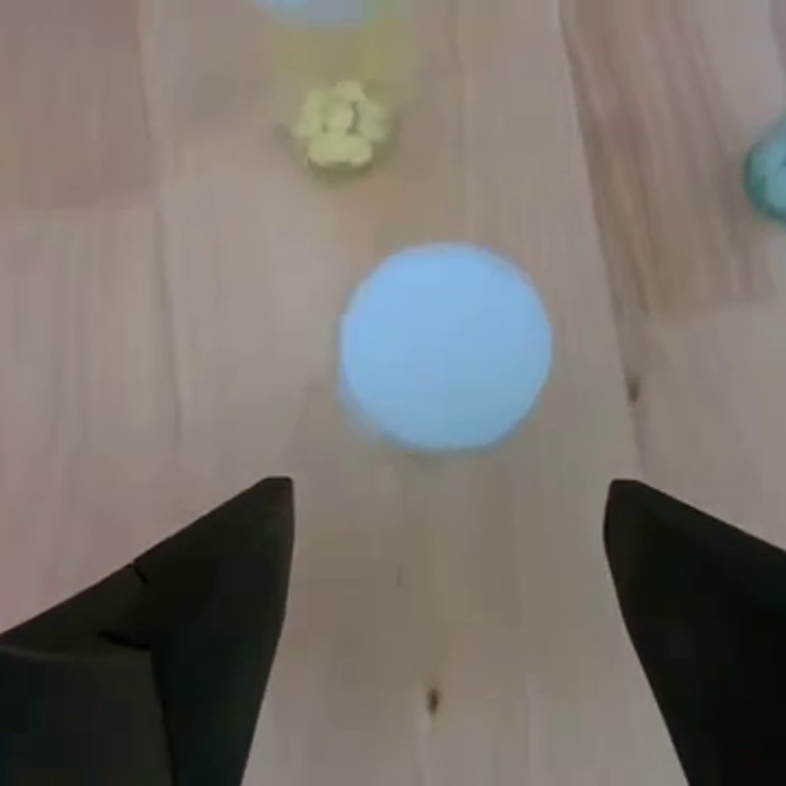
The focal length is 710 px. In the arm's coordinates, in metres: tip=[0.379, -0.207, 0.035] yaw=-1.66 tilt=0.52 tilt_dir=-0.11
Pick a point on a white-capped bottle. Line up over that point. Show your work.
White-capped bottle: at (446, 348)
Spot straight below the gripper: (432, 523)
Gap right in the image: about -0.002 m
Gap up in the image: about 0.021 m
Image right, in the arm's axes = (cos(yaw), sin(yaw)) = (cos(-1.66), sin(-1.66)) = (-0.089, -0.996)
Image up, in the arm's axes = (-sin(yaw), cos(yaw)) = (0.996, -0.089)
Move = gap right * image right + gap up * image up = -0.002 * (-0.089, -0.996) + 0.021 * (0.996, -0.089) = (0.021, 0.000) m
New position = tip + move = (0.379, -0.207) + (0.021, 0.000) = (0.400, -0.207) m
Distance to move = sqrt(0.021^2 + 0.000^2) = 0.021 m
Lined up to begin with (within 0.02 m)? 0.021 >= 0.02, so no
